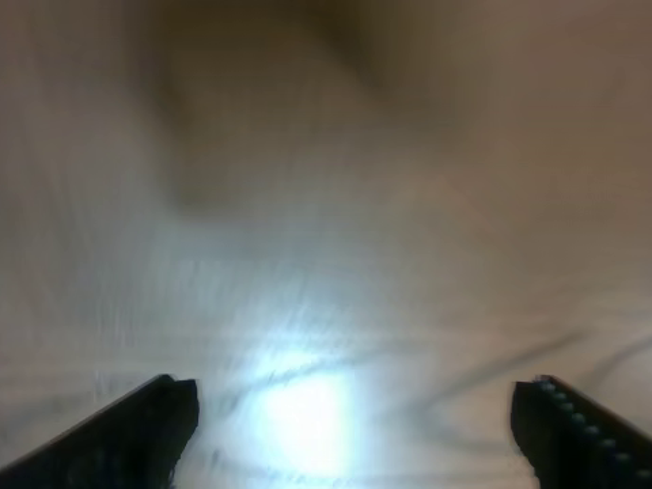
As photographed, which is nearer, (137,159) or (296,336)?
(137,159)

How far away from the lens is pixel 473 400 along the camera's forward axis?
0.22 metres

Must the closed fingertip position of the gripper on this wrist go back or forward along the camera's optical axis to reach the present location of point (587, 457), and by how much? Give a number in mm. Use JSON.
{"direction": "back", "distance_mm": 25}

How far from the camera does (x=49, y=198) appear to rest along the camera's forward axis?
0.17 m

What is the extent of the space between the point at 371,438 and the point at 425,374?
42 mm

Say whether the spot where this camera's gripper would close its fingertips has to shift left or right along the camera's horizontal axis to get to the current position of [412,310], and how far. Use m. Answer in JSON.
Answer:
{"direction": "right", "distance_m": 0.034}

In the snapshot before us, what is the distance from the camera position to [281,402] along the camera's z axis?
202 mm

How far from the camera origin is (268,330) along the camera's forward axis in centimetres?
19.2

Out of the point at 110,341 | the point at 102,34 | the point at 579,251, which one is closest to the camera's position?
the point at 102,34

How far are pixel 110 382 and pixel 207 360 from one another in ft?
0.13

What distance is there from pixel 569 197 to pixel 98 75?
0.20 meters

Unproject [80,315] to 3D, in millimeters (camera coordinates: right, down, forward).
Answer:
(-95, 28, 178)

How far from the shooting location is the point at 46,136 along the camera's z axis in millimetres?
160

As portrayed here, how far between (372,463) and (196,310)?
11.9cm

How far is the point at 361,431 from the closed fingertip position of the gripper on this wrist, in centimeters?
13.2

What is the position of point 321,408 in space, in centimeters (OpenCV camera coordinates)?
(-0.2, 7.6, 20.6)

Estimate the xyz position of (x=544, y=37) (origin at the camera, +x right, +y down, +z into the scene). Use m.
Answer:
(0.091, -0.086, 0.176)

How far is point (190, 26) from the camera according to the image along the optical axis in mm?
157

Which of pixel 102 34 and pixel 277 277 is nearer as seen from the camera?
pixel 102 34

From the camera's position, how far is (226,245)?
179 millimetres

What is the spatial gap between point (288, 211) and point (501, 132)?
0.318ft

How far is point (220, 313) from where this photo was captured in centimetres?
18.6

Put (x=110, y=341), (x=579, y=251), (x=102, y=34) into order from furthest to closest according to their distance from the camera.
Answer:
(x=579, y=251) → (x=110, y=341) → (x=102, y=34)

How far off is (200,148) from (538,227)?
152 millimetres

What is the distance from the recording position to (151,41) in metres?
0.16

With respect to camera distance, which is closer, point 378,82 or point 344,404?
point 378,82

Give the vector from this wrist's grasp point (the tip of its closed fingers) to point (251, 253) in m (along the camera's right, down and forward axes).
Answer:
(-0.036, -0.030, 0.087)
